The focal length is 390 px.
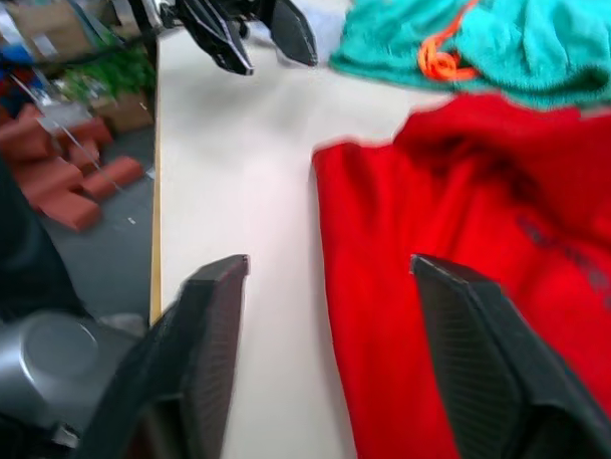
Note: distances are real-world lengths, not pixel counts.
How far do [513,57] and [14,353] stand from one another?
1.466 feet

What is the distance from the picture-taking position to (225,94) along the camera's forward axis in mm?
320

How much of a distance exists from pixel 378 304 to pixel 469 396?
9.2cm

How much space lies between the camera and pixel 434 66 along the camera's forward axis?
32.8 cm

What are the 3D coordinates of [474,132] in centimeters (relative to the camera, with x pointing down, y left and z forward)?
(-5.1, -8.8, 20.2)

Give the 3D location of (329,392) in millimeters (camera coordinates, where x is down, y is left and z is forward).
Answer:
(62, -9, 149)

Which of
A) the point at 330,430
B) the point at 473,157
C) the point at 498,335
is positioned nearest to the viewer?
the point at 498,335

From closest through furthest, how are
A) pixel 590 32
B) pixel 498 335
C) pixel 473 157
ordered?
pixel 498 335
pixel 473 157
pixel 590 32

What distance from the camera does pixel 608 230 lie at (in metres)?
0.170

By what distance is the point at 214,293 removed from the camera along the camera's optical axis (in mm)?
72

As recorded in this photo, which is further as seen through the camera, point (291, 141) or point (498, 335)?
point (291, 141)

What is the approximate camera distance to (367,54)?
35.7 cm

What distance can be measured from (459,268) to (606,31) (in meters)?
0.328

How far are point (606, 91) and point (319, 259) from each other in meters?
0.244

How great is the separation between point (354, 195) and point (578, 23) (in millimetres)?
264

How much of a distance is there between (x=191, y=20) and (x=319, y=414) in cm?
23.0

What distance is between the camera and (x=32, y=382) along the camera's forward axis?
0.904ft

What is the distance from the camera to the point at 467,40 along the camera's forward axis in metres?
0.328

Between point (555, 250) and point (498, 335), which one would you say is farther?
point (555, 250)

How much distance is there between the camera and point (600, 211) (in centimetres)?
17.4

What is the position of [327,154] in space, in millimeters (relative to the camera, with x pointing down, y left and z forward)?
(-43, -13, 227)

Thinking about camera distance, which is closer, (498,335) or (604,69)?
(498,335)

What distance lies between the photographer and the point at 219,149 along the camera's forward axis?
26.4cm
